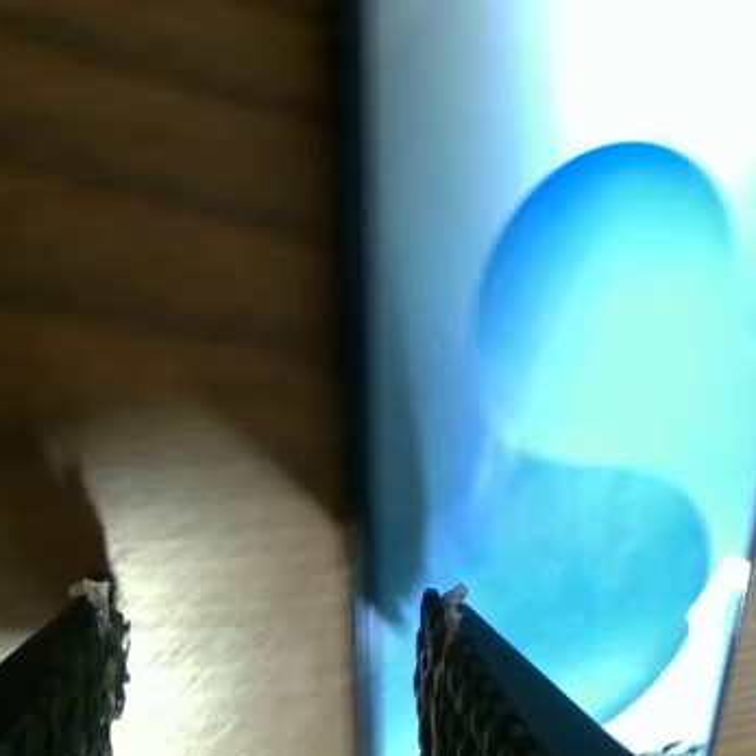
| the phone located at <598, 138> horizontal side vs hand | Right. |
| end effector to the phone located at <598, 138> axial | 0.025 metres. |
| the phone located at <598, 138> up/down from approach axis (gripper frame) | 0.062 metres up. |
